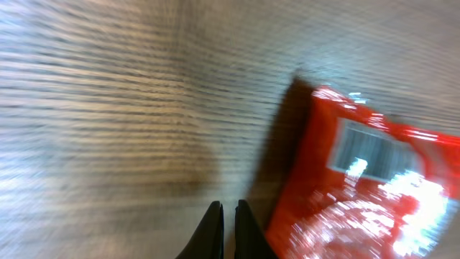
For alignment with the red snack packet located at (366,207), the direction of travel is right.
